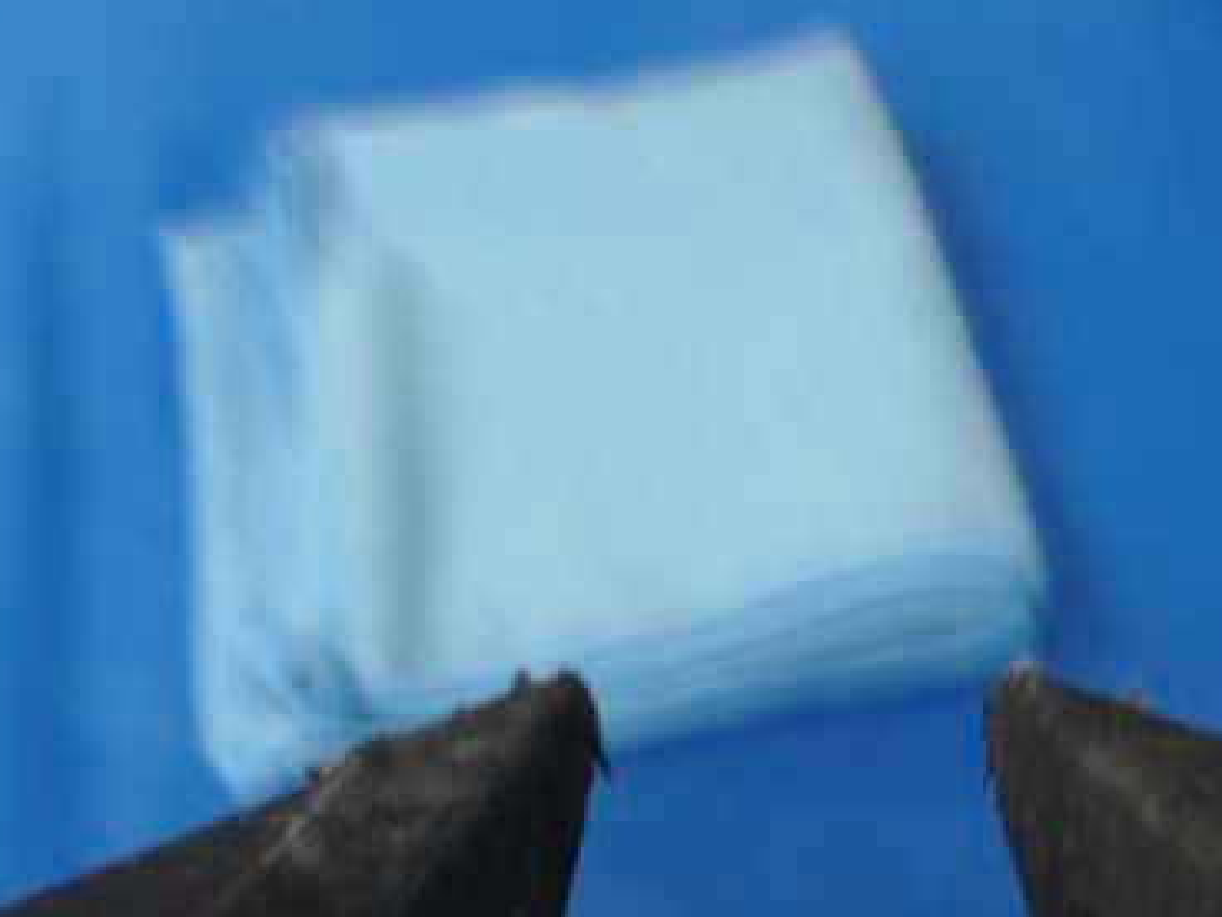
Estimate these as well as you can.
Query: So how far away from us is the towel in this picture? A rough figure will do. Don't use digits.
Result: forty centimetres
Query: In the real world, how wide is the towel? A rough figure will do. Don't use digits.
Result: fifteen centimetres
